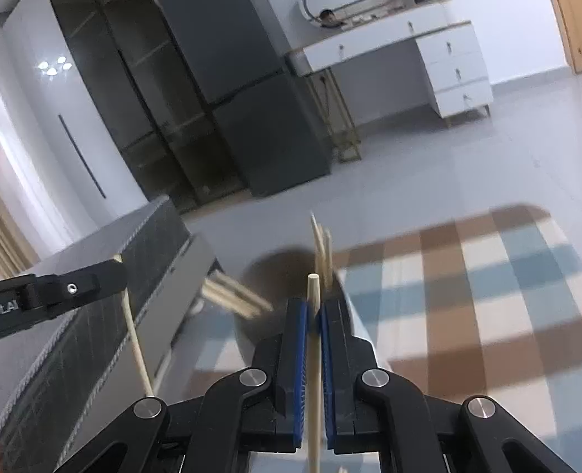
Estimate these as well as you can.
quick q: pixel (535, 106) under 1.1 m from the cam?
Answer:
no
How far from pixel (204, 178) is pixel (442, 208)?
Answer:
1.5 m
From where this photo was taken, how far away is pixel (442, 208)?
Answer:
1.2 m
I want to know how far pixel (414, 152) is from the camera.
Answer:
1.7 m
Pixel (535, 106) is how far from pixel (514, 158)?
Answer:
0.7 m
